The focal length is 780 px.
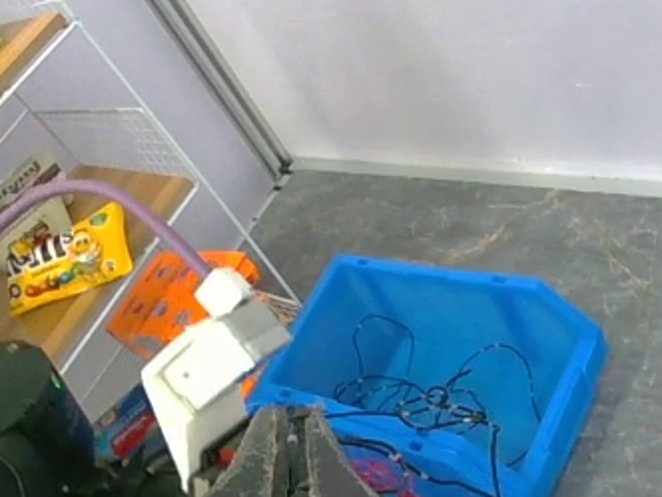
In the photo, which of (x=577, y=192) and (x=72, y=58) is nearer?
(x=577, y=192)

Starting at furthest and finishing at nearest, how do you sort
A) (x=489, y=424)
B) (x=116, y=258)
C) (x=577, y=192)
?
(x=577, y=192) → (x=489, y=424) → (x=116, y=258)

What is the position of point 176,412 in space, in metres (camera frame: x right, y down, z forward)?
(-0.061, 0.064, 0.299)

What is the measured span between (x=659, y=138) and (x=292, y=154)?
20.13 inches

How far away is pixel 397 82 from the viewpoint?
86.9 cm

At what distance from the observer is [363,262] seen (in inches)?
27.47

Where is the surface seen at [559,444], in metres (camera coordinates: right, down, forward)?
(0.169, 0.145, 0.571)

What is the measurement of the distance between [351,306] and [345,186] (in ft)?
0.931

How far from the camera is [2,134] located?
76.2 cm

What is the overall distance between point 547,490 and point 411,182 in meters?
0.442

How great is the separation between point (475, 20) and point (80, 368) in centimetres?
52.1

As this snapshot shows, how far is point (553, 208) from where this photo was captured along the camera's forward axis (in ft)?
2.594

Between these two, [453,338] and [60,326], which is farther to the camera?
[453,338]

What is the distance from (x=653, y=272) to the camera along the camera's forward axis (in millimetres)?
684

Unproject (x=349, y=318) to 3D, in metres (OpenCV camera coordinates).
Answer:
(0.017, 0.065, 0.721)

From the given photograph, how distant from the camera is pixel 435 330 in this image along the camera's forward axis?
0.720 metres

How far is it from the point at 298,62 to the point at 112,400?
440 mm

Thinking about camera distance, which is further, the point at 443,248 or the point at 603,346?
the point at 443,248

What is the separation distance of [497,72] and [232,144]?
1.312ft

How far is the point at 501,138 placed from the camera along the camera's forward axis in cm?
84.6

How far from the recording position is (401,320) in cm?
73.4

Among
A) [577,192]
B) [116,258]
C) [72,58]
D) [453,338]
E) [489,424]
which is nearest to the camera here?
[116,258]

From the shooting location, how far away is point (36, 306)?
24.25 inches
